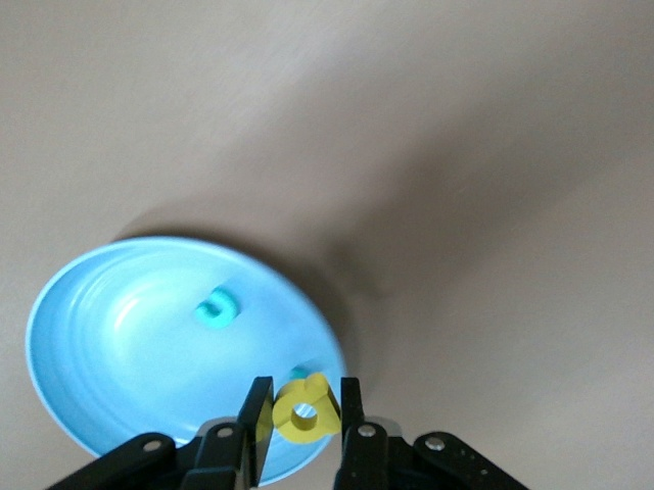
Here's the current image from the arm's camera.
Input: camera distance: the point at (68, 61) less than the point at (104, 382)?
Output: yes
Input: camera distance: the point at (320, 275) less than the point at (375, 80)?
Output: no
Input: Estimate the distance between the camera and the point at (384, 23).
Output: roughly 18.8 centimeters
Input: Depth estimate for the point at (553, 110), please.
Output: roughly 20.2 centimeters
